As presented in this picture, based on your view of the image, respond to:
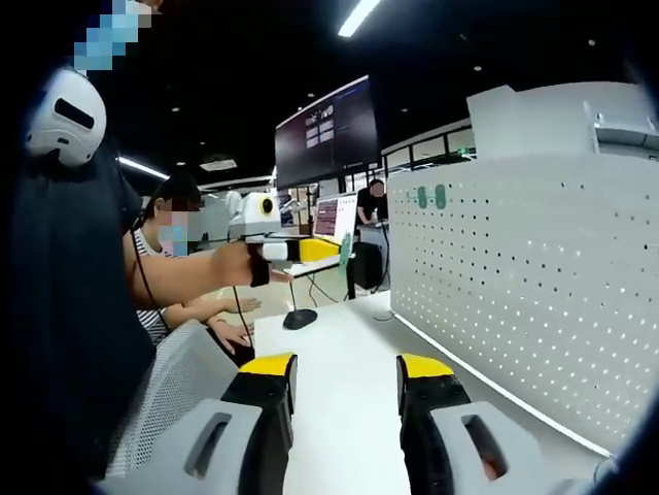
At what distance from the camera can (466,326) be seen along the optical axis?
13.19 inches

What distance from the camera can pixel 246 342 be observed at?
2.121ft

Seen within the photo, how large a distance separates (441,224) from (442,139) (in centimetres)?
429.1

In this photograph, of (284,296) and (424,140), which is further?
(424,140)

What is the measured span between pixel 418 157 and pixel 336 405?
4.797m

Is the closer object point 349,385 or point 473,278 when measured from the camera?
point 473,278

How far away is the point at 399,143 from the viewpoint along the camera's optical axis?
14.369 feet

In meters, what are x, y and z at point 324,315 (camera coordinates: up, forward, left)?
(-0.182, 0.625, 0.052)

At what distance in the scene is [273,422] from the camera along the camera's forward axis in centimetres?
5.7

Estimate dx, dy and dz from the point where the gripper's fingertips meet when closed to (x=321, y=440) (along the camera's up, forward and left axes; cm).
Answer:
(-21.2, 9.7, 4.1)

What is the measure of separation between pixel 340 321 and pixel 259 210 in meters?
0.397

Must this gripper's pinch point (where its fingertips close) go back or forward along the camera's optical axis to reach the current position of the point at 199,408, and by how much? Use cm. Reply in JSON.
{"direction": "back", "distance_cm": 7.9}

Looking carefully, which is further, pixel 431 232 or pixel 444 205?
pixel 431 232

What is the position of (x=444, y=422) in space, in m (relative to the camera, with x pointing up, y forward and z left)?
(-0.052, 0.046, -0.031)

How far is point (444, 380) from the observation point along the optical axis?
73 millimetres

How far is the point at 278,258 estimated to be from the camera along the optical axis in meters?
0.267

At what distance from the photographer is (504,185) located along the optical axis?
0.766ft

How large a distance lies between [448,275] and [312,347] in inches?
13.17

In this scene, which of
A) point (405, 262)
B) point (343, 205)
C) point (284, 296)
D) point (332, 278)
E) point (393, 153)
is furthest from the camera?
point (393, 153)

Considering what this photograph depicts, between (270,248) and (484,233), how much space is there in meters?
0.312

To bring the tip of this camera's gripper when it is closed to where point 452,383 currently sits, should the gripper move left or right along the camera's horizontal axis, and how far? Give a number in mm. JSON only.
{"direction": "right", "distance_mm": 34}

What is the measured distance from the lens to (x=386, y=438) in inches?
8.64

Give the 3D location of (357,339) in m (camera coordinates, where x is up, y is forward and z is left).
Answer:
(-0.205, 0.490, -0.036)

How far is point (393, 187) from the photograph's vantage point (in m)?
0.503

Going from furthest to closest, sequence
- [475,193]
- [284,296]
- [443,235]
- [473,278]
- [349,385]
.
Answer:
[284,296] > [443,235] > [349,385] > [473,278] > [475,193]

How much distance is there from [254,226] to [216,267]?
9.8 cm

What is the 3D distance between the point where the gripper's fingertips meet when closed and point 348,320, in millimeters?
476
